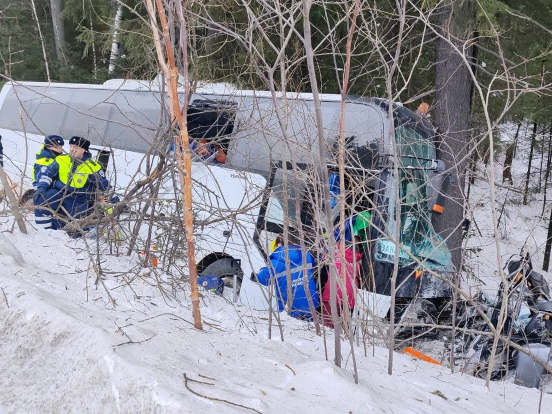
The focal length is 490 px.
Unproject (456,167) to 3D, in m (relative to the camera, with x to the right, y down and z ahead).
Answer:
(1.58, -0.34, 4.19)

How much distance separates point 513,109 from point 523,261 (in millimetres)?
9953

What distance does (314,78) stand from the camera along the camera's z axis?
2.53 m

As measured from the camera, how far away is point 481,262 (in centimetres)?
543

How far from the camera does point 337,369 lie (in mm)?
2537

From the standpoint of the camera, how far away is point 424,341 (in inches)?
197

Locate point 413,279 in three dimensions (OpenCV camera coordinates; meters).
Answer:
(1.42, 0.75, 4.96)

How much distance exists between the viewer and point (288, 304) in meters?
4.07

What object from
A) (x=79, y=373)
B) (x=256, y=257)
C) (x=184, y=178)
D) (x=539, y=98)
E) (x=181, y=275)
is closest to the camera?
(x=79, y=373)

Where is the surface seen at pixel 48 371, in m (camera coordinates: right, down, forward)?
(-0.94, 0.68, 2.06)

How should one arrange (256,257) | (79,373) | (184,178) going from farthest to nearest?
(256,257) > (184,178) > (79,373)

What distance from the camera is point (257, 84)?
22.8ft

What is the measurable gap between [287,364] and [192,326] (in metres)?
0.79

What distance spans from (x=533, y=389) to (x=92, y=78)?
12430 mm

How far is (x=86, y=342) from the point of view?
7.05ft

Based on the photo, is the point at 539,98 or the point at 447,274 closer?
the point at 447,274

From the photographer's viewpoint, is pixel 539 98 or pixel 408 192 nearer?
pixel 408 192

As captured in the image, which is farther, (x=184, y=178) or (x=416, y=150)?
(x=416, y=150)

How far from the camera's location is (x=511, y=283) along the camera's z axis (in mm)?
3574

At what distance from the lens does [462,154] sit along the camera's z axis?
6121 millimetres

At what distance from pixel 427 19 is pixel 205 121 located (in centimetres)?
282

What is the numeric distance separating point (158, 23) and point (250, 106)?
1.17 metres

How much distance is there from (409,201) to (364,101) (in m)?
1.21
